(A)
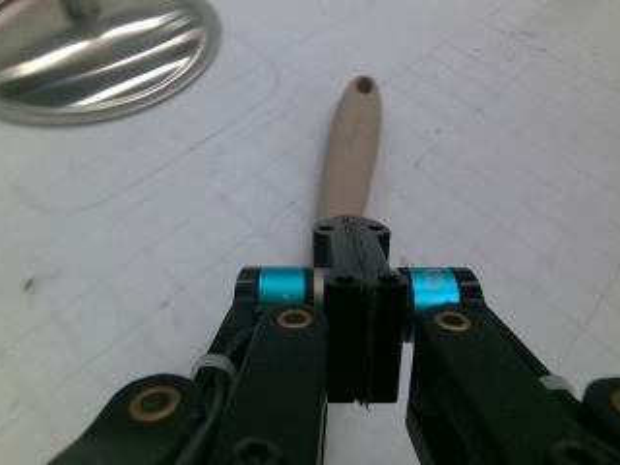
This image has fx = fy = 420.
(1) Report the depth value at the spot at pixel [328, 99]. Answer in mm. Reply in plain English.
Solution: The spot at pixel [328, 99] sits about 226 millimetres away.
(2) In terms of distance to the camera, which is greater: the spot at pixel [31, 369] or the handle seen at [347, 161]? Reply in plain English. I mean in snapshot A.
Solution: That would be the handle seen at [347, 161].
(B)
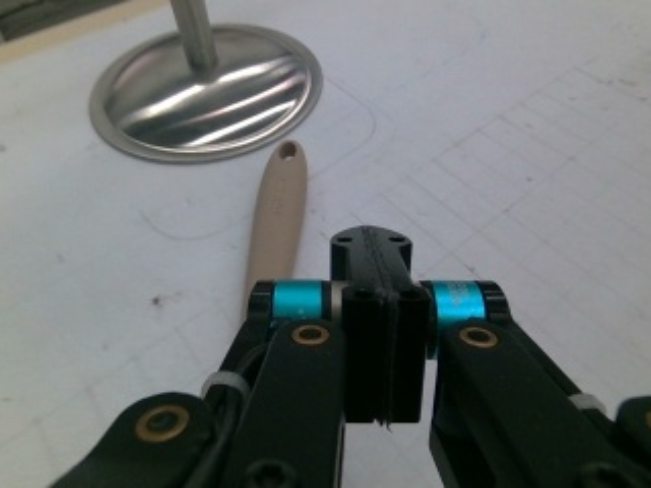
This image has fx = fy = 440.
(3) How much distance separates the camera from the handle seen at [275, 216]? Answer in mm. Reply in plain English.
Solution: Roughly 207 millimetres from the viewpoint.
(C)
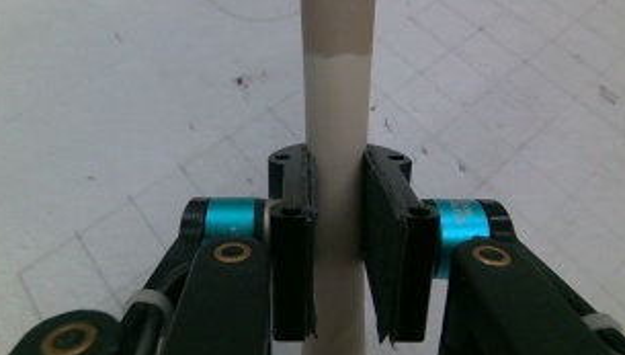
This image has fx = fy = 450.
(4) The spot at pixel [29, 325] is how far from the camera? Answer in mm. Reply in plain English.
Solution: About 128 millimetres from the camera.
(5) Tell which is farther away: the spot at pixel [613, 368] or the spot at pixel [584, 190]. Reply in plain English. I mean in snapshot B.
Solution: The spot at pixel [584, 190].
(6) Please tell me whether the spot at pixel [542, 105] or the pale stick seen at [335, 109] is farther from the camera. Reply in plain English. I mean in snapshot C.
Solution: The spot at pixel [542, 105] is more distant.
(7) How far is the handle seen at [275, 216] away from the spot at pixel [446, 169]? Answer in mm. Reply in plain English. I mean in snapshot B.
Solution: It comes to 99 millimetres.
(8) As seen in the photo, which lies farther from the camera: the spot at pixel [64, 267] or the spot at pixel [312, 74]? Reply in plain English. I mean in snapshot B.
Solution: The spot at pixel [312, 74], by depth.
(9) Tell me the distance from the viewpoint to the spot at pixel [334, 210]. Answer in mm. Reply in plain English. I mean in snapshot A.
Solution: Roughly 179 millimetres.
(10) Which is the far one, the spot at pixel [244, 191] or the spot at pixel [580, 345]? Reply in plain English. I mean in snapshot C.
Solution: That's the spot at pixel [244, 191].
